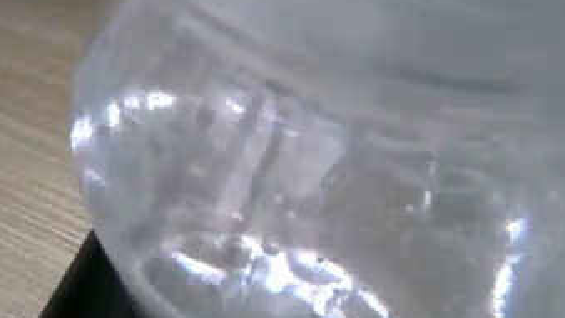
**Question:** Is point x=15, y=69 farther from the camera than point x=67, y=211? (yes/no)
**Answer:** yes

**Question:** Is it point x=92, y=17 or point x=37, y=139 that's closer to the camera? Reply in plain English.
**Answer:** Between point x=92, y=17 and point x=37, y=139, the one that comes first in depth is point x=37, y=139.

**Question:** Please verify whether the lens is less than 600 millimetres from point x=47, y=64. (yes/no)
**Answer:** yes

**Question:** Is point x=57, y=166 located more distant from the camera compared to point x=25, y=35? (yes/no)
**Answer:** no

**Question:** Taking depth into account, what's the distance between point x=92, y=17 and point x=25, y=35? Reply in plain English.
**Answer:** Measured point to point, point x=92, y=17 and point x=25, y=35 are 35 millimetres apart.

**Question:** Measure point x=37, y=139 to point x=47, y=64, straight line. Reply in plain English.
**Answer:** The straight-line distance between point x=37, y=139 and point x=47, y=64 is 45 millimetres.

